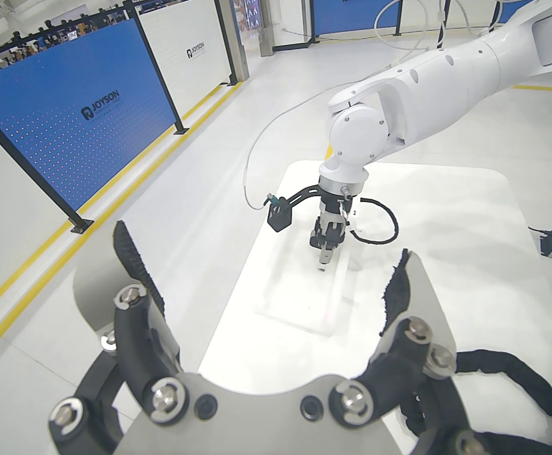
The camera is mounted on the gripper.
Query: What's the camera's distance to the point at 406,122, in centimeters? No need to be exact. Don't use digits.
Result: thirty-two centimetres
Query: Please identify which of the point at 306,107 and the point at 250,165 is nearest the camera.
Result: the point at 250,165
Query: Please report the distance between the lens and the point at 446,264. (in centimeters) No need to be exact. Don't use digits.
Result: fifty-one centimetres
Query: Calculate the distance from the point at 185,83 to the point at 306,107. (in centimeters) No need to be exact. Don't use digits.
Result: one hundred thirty-nine centimetres
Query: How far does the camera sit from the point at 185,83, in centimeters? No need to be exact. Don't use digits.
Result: two hundred seventy-three centimetres
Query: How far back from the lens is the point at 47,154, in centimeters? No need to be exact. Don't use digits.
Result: one hundred fifty-two centimetres
